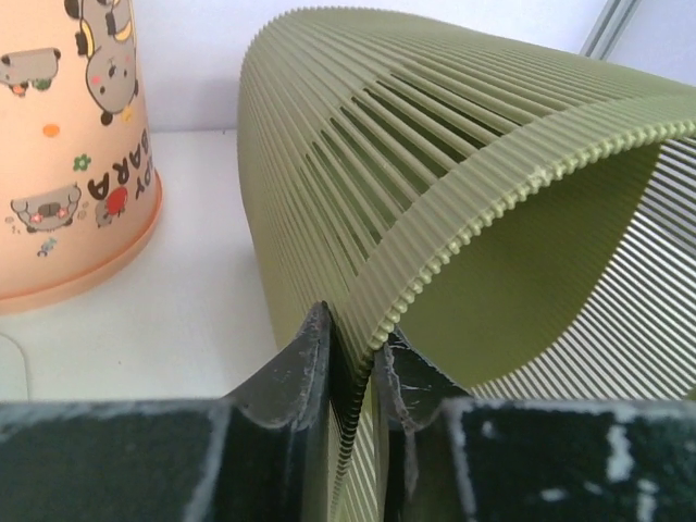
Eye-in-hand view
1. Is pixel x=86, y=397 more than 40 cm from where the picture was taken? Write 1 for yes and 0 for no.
0
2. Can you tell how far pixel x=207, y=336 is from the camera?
35.1 cm
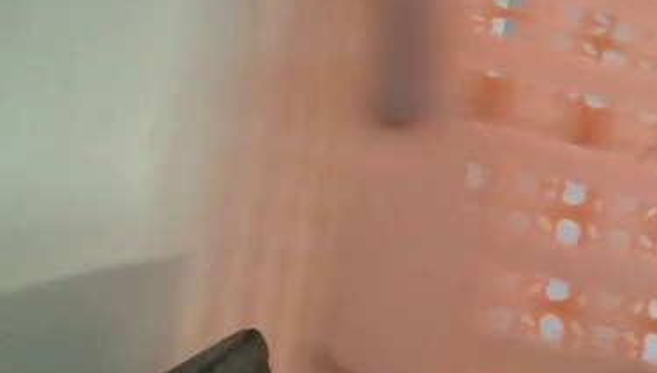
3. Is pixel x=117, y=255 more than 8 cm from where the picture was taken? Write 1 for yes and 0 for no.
1
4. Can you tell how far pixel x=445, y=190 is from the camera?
15.9 cm
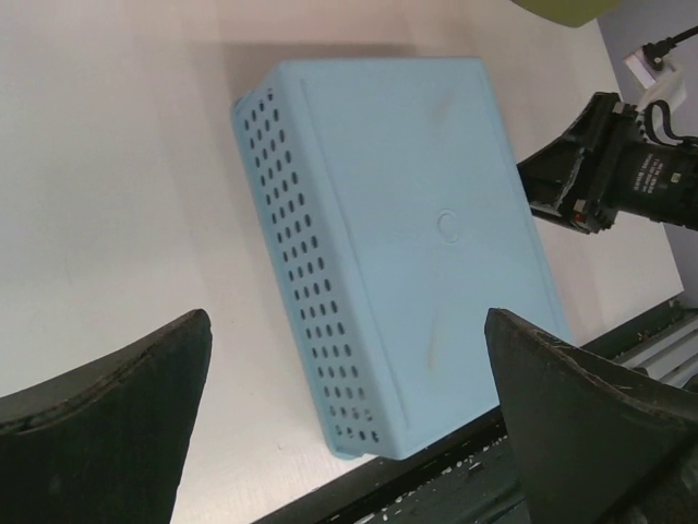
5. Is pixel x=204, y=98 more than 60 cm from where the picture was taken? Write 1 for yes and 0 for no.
0
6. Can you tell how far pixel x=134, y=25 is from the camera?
34.0 cm
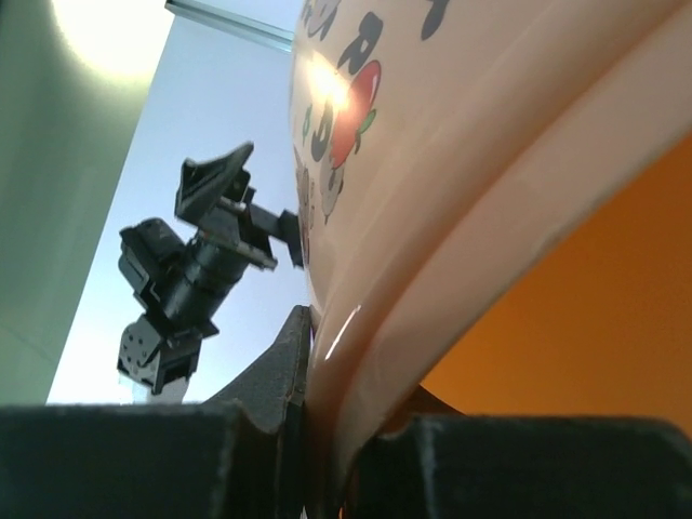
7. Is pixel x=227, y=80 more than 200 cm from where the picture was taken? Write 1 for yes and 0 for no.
0
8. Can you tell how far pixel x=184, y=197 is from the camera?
40.1 cm
